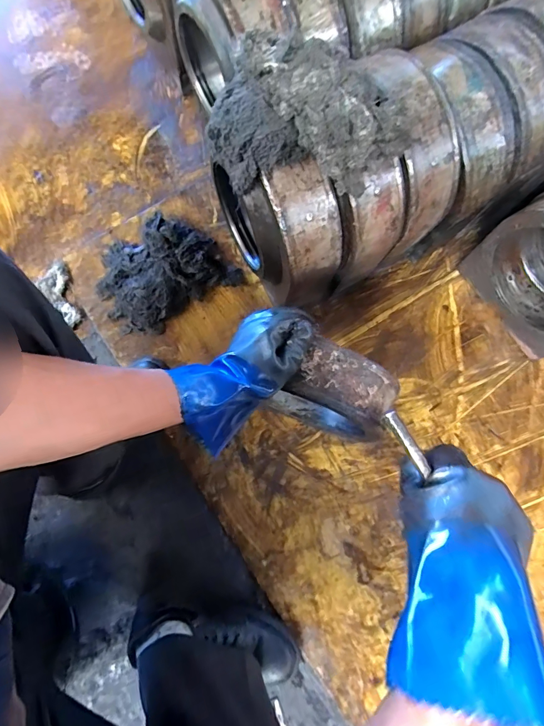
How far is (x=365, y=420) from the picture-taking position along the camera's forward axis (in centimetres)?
49.6

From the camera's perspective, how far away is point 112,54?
93.5cm

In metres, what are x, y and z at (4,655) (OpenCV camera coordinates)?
(-0.173, 0.189, 0.248)

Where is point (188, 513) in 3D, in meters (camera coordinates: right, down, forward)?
(-0.146, 0.264, 0.675)

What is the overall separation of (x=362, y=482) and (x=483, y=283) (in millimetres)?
455

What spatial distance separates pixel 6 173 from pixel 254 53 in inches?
26.50

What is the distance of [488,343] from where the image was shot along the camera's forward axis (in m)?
0.780

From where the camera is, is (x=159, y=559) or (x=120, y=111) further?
(x=120, y=111)

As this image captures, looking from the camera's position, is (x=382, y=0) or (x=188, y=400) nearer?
(x=188, y=400)

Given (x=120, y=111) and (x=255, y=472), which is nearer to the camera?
(x=255, y=472)

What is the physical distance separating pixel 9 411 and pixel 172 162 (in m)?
0.758

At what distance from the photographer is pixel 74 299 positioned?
75.6 cm

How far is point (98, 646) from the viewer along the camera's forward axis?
0.640 m

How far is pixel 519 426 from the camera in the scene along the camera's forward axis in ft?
2.416

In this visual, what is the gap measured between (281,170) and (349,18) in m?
0.336

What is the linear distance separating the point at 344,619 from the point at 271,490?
0.254 metres

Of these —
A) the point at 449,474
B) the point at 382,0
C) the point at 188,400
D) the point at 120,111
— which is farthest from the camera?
the point at 120,111

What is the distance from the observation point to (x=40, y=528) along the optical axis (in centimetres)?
67.7

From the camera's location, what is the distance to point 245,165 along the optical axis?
47.8 centimetres

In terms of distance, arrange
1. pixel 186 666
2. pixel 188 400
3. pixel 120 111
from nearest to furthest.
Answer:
pixel 188 400 → pixel 186 666 → pixel 120 111

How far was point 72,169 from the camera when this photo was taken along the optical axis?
2.725 ft

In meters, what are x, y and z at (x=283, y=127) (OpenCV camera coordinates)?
(0.013, -0.271, 0.442)

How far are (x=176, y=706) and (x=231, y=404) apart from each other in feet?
1.153
